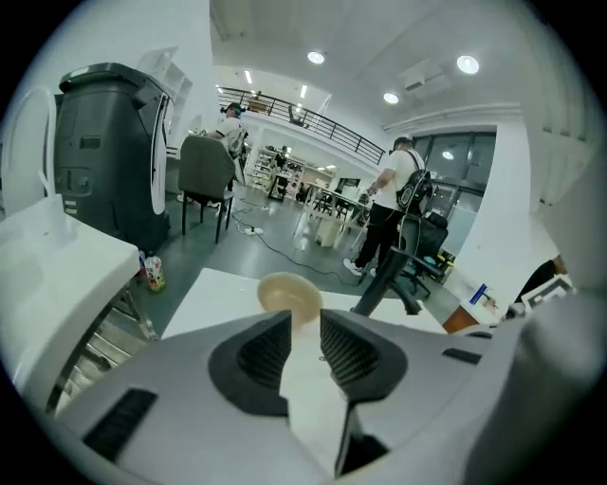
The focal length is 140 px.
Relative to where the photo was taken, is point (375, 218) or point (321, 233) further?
point (321, 233)

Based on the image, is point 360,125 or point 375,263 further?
point 360,125

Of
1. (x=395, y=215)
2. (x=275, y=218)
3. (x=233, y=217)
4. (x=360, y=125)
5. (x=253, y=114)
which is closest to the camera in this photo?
(x=395, y=215)

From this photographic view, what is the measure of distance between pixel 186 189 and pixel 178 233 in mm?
412

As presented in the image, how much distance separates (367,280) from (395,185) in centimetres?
97.4

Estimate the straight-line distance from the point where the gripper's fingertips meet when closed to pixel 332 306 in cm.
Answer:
20.5

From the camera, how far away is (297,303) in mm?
255

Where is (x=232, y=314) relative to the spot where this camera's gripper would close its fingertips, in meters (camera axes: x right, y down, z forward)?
(-0.121, 0.063, 0.088)

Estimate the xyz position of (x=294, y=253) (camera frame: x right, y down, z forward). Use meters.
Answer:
(-0.097, 0.129, 1.425)

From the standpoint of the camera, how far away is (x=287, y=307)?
24.5cm

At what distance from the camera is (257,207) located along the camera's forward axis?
2389mm

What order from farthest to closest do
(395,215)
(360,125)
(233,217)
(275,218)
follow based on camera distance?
(360,125) → (275,218) → (233,217) → (395,215)

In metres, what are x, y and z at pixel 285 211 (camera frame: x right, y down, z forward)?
(-0.380, -0.577, 2.785)

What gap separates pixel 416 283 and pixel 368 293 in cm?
196.3

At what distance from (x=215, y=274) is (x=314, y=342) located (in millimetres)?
218

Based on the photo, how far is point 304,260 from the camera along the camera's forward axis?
1.38 metres

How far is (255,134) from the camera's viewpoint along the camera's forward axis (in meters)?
3.73

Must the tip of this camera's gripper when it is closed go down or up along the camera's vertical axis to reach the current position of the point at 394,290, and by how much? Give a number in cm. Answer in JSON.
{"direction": "down", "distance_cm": 3.5}

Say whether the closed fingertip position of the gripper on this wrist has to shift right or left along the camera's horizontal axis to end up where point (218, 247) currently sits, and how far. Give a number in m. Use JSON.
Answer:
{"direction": "left", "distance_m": 0.694}

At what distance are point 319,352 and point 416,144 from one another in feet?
20.09

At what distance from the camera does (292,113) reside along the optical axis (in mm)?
3774

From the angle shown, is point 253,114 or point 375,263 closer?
point 375,263

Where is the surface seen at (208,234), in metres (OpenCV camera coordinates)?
(-0.858, -0.056, 1.137)

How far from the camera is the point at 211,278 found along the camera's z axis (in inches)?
9.25

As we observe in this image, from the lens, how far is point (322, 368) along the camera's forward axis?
17.0 cm

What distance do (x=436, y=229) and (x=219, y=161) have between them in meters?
2.46

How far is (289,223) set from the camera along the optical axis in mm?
2264
